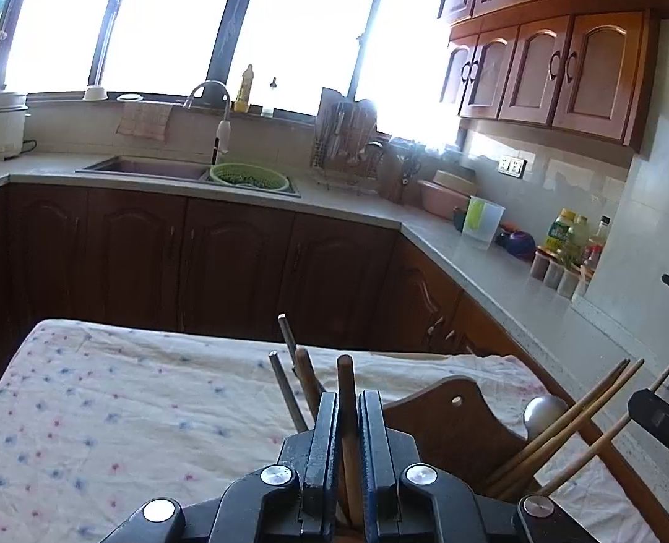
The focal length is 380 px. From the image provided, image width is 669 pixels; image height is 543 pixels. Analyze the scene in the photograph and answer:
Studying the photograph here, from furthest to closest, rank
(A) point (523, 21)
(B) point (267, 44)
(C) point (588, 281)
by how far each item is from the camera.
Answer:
(B) point (267, 44) > (A) point (523, 21) > (C) point (588, 281)

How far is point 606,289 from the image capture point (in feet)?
2.573

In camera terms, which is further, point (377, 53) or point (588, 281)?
point (377, 53)

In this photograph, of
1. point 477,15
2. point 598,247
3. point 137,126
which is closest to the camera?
point 598,247

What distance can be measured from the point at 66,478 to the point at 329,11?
6.722 ft

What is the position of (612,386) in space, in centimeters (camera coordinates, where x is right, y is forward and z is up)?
(17.1, 18.1, -6.7)

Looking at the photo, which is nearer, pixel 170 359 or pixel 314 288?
pixel 170 359

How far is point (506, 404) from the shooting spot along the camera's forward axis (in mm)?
501

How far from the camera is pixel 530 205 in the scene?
1410 mm

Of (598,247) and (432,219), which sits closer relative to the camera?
(598,247)

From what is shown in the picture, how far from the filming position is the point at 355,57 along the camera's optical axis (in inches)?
68.14

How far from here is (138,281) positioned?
119.3cm

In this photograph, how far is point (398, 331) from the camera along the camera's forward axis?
1186 millimetres

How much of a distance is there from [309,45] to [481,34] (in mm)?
822

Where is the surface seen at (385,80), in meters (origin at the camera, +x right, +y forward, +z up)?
(0.255, 1.804, 0.998)

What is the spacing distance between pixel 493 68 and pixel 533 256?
76.5 centimetres

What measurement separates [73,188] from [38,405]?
100.4 cm

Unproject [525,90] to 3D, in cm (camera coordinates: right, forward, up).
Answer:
(64.6, 109.8, 64.1)

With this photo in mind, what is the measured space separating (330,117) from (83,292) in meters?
1.166

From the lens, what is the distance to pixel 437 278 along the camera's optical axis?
1.027 metres

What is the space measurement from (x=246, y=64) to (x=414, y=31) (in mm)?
893

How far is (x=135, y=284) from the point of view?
47.04 inches

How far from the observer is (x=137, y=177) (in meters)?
1.118
